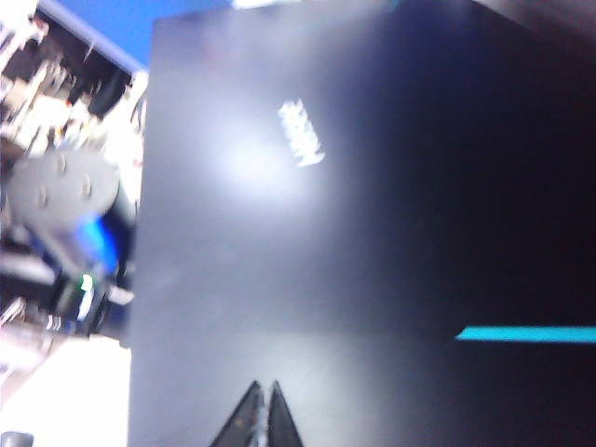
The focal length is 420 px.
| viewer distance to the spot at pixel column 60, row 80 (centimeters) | 355.5 |
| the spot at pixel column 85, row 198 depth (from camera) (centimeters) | 24.5 |
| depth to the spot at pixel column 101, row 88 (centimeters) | 319.0 |
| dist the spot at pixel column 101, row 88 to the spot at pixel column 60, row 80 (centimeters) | 65.4 |
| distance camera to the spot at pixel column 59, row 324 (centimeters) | 49.4 |
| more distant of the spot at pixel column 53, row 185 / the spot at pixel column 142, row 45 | spot at pixel column 142, row 45 |
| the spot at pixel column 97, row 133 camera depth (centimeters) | 336.5 |
